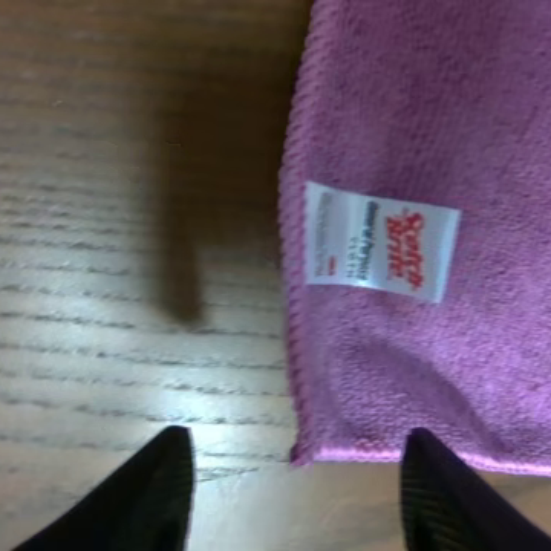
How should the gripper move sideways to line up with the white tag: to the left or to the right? right
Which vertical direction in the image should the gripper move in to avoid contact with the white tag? down
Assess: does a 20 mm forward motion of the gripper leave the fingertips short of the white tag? yes
